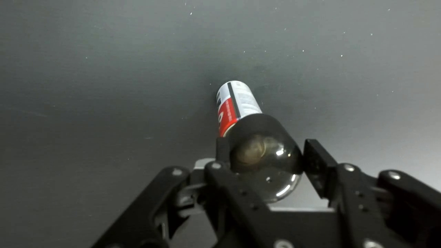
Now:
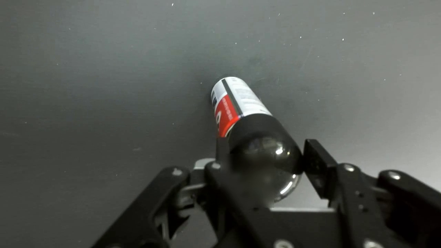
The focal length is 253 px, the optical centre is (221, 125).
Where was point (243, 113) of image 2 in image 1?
[241, 116]
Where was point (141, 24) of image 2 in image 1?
[159, 29]
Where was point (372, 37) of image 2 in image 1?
[371, 54]
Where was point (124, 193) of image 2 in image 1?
[133, 178]
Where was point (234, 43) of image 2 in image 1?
[241, 52]
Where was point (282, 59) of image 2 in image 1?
[285, 68]
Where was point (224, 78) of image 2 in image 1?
[229, 82]
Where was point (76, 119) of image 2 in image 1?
[95, 109]
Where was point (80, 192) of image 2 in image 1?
[93, 174]
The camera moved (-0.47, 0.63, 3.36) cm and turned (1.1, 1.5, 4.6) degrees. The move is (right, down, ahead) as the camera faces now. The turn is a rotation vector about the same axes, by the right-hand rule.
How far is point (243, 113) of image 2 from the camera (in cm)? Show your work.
Same point in image 1: (241, 116)
Lens distortion: small
Without the rotation = (241, 116) rotated by (-1.1, -1.5, -4.6) degrees = (234, 120)
Disparity in x = 234 - 243 = -9 px, too small to triangulate
Depth ≈ 20.3 cm
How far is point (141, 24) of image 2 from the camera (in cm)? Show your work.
Same point in image 1: (159, 29)
Lens distortion: small
Without the rotation = (159, 29) rotated by (-1.1, -1.5, -4.6) degrees = (145, 39)
Disparity in y = 39 - 24 = 15 px
Pixels from centre = 39 - 125 = -86 px
Depth = (focal length × move down - pixels from centre × move ahead) / disparity = (253 × 0.63 - (-86) × 3.36) / 15 = (159.39 - (-288.96)) / 15 = 448.35 / 15 = 29.9 cm
